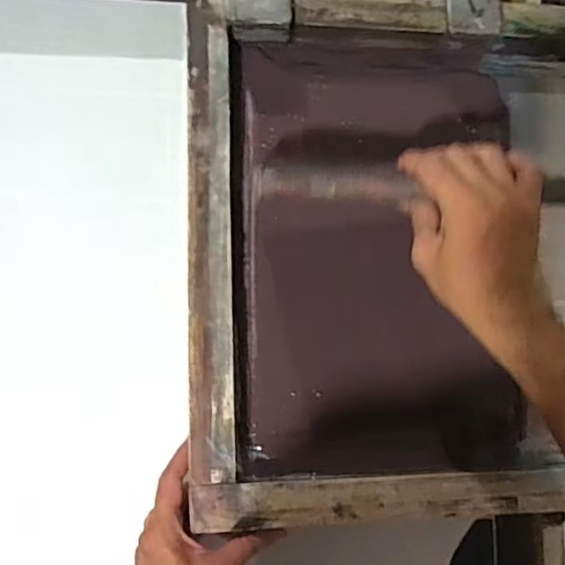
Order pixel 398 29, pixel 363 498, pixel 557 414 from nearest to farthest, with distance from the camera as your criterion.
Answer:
pixel 557 414
pixel 363 498
pixel 398 29

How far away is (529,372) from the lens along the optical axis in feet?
1.255

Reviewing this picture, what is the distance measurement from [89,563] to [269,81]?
518mm

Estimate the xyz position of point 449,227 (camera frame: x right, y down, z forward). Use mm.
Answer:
(116, -37, 409)

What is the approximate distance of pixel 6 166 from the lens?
0.595 m

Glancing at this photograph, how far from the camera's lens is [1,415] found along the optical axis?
0.607 m

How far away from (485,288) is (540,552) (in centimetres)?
30.3

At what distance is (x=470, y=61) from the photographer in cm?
59.0

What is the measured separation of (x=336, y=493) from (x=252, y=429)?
92 mm

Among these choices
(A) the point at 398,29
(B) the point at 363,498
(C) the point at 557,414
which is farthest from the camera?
(A) the point at 398,29

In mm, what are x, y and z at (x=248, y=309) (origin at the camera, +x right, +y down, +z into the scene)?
(-29, 26, 544)

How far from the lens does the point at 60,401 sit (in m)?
0.636

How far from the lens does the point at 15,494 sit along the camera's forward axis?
0.607 meters

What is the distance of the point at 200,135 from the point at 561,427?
1.219 ft

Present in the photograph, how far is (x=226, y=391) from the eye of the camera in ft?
1.626

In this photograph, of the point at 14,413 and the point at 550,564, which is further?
the point at 14,413

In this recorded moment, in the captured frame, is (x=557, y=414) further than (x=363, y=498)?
No

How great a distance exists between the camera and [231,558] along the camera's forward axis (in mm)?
466

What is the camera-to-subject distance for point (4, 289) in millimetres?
604

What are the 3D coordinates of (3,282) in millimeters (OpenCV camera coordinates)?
(-262, 3, 602)

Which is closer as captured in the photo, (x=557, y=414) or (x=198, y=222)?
(x=557, y=414)

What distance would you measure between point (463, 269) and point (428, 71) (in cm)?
26.8

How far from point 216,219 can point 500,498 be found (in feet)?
1.113
